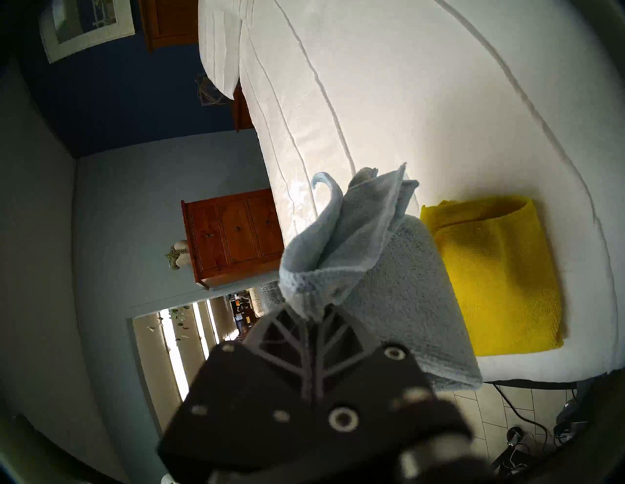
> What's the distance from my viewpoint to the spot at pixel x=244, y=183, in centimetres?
It's 238.2 cm away.
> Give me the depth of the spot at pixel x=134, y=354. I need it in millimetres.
Close to 1728 mm.
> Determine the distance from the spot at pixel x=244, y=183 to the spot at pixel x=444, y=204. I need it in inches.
approx 93.0 in
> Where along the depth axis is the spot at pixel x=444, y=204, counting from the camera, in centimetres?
Somewhere near 21.2 cm.
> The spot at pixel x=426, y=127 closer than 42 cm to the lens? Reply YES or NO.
YES
